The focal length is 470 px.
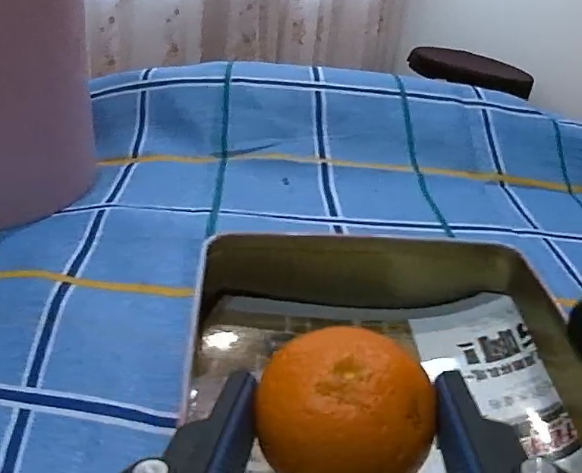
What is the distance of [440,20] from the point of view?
2287mm

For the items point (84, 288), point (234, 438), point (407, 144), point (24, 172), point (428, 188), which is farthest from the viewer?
point (407, 144)

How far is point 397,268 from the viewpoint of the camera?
0.700ft

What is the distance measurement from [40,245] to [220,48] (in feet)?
3.954

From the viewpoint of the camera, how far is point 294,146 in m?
0.370

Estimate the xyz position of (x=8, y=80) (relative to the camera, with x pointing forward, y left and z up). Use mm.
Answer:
(241, 179, 99)

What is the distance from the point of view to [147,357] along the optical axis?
0.193 m

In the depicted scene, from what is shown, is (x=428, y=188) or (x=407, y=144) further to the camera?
(x=407, y=144)

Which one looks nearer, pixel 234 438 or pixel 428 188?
pixel 234 438

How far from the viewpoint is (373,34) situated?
2108 mm

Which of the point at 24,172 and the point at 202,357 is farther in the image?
the point at 24,172

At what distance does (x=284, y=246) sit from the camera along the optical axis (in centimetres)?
21.0

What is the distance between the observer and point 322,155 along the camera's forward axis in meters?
0.367

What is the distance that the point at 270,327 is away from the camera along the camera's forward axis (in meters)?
0.214

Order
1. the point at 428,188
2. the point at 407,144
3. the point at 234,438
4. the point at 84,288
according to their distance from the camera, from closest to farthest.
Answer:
the point at 234,438
the point at 84,288
the point at 428,188
the point at 407,144

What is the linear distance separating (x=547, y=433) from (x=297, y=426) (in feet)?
0.419

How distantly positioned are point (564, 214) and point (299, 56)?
1.503 m

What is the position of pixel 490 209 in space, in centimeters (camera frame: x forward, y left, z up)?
(33.4, -15.3, 2.3)

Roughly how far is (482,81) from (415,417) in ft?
6.702

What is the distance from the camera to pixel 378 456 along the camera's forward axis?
3.61 inches

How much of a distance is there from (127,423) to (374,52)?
90.39 inches

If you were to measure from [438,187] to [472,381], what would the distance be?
0.199 metres

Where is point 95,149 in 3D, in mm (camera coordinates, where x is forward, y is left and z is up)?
(371, 169, 75)
